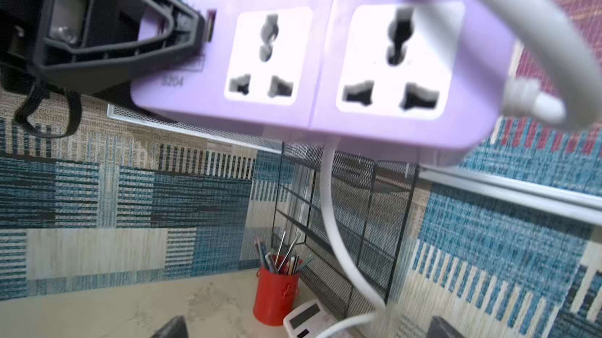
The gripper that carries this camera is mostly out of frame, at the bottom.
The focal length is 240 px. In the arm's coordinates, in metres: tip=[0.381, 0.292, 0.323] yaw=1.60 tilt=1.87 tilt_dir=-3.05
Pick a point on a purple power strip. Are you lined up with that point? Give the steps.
Purple power strip: pixel (450, 67)
Spot straight below the gripper: (309, 334)
Error right in the image ≈ 0.025 m
Error up in the image ≈ -0.006 m (measured in the arm's xy plane; from this camera angle, the point appears above the landing spot)
Image right, in the arm's axes = (cos(yaw), sin(yaw)) = (cos(1.60), sin(1.60)) = (-0.029, 1.000)
Image up, in the arm's axes = (-sin(yaw), cos(yaw)) = (-1.000, -0.029)
Move = error right × image right + error up × image up = 0.025 × (-0.029, 1.000) + (-0.006) × (-1.000, -0.029) = (0.005, 0.025) m
Target = tip + move = (0.381, 0.292) + (0.005, 0.025) = (0.386, 0.317) m
Distance to move = √(0.005² + 0.025²) = 0.025 m
Lined up (within 0.02 m)? 0.025 ≥ 0.02, so no
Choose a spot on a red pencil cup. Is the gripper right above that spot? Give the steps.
Red pencil cup: pixel (277, 286)
Spot straight below the gripper: (309, 334)
Error right in the image ≈ -0.028 m
Error up in the image ≈ 0.395 m
Image right, in the arm's axes = (cos(yaw), sin(yaw)) = (cos(1.60), sin(1.60)) = (-0.029, 1.000)
Image up, in the arm's axes = (-sin(yaw), cos(yaw)) = (-1.000, -0.029)
Move = error right × image right + error up × image up = -0.028 × (-0.029, 1.000) + 0.395 × (-1.000, -0.029) = (-0.394, -0.039) m
Target = tip + move = (0.381, 0.292) + (-0.394, -0.039) = (-0.013, 0.253) m
Distance to move = √((-0.394)² + (-0.039)²) = 0.396 m
Lined up (within 0.02 m)? 0.396 ≥ 0.02, so no
